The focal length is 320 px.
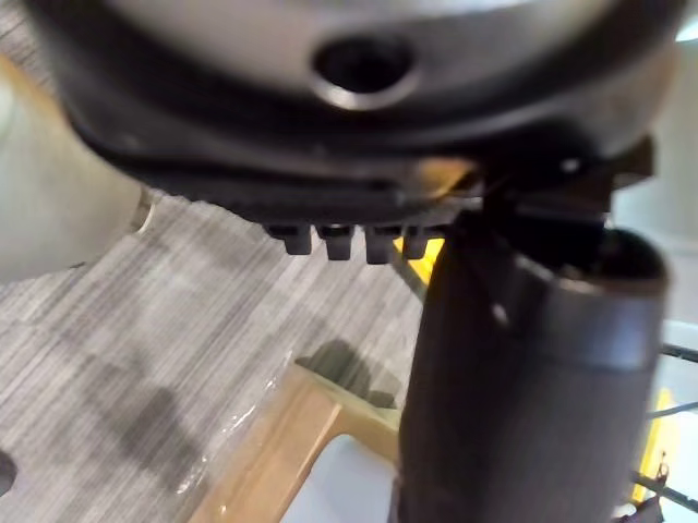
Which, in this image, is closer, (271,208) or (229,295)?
(271,208)

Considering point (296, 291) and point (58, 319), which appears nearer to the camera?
point (58, 319)

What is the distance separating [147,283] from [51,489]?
38.0cm

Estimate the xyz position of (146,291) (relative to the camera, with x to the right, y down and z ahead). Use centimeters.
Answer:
(-38.1, 2.3, 57.1)

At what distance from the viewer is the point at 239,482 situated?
63.8cm

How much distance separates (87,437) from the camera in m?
0.55

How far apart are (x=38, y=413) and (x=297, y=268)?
49.2cm

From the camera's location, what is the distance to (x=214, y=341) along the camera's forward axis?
0.65m

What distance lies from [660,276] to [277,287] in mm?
704

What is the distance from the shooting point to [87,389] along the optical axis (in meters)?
0.55

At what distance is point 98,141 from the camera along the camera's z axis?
1.99 inches

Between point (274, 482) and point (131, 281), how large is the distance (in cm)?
43.5

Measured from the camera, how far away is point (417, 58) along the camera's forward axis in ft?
0.14

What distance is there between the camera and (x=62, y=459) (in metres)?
0.54

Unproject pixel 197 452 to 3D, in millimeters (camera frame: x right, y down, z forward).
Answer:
(-344, 361, 675)

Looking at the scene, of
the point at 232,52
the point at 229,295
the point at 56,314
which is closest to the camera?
the point at 232,52

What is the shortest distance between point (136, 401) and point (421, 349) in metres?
0.70

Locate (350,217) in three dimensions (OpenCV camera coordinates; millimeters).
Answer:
(-3, -14, 75)

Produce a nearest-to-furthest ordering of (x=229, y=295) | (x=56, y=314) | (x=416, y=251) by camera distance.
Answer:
(x=416, y=251) < (x=56, y=314) < (x=229, y=295)

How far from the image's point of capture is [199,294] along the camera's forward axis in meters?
0.62

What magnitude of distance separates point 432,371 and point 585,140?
0.05m

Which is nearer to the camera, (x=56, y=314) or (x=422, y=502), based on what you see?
(x=422, y=502)

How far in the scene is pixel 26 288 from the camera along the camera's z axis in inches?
18.97
